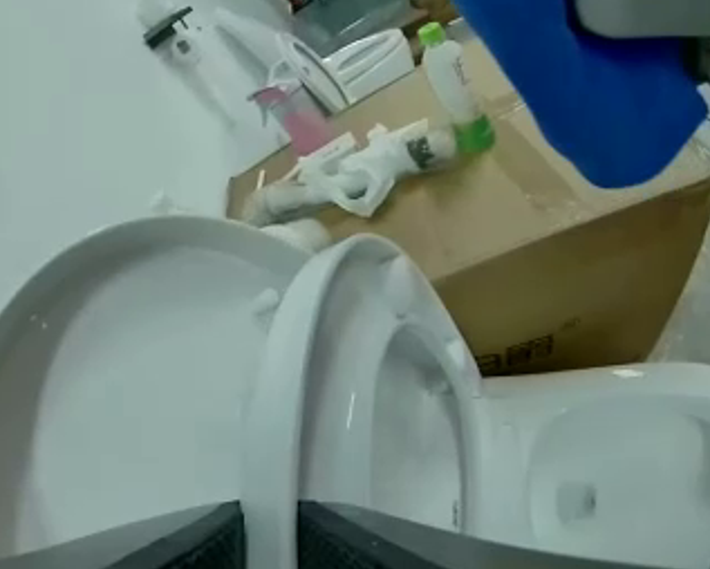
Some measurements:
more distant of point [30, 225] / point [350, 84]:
point [350, 84]
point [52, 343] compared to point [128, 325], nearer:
point [52, 343]
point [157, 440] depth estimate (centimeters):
17.3
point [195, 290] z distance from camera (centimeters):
23.1
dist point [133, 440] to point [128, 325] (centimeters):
7.7
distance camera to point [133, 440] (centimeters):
16.1
